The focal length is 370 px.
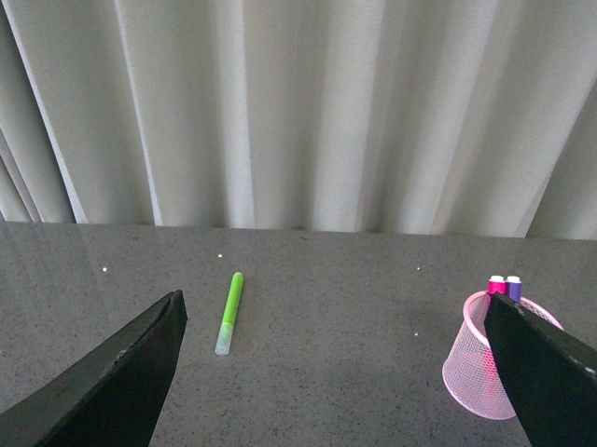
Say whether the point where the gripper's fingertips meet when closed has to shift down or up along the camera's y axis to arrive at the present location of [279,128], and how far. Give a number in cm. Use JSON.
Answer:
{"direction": "up", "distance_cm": 17.3}

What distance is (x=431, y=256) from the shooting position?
1.991 ft

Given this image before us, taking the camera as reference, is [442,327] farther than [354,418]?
Yes

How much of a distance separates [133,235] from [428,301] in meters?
0.479

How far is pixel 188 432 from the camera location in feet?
1.134

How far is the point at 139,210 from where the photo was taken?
2.249 feet

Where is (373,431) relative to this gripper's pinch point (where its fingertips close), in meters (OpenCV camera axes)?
(0.064, 0.173, 0.253)

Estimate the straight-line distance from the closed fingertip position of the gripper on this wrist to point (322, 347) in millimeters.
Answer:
357

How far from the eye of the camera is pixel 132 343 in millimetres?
76

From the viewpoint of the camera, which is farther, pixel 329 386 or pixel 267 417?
pixel 329 386

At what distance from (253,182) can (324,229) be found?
0.155 metres

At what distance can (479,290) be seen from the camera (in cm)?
53.8

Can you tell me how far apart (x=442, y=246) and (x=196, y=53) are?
0.493 metres

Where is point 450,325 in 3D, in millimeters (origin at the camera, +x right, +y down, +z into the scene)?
(195, 124, 477)

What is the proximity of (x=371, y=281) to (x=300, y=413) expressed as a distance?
0.763 feet

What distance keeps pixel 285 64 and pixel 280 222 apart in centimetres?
26.3

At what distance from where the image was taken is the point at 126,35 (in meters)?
0.477

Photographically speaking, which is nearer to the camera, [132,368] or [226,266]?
[132,368]

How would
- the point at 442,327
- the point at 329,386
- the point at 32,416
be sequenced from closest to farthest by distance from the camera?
the point at 32,416, the point at 329,386, the point at 442,327

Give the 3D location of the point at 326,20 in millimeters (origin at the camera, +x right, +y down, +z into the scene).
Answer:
(37, -275, 487)

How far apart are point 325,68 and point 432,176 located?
0.799ft

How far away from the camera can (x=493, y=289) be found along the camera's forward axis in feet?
1.215

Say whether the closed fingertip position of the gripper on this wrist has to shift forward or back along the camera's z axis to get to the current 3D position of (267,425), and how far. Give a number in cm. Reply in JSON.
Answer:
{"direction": "forward", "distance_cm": 25.4}

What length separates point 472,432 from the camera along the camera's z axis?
35.8cm

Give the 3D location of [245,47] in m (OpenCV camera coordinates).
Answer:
(-0.068, -0.237, 0.482)

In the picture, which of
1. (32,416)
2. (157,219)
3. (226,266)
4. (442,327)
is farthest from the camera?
(157,219)

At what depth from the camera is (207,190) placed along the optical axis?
0.655 metres
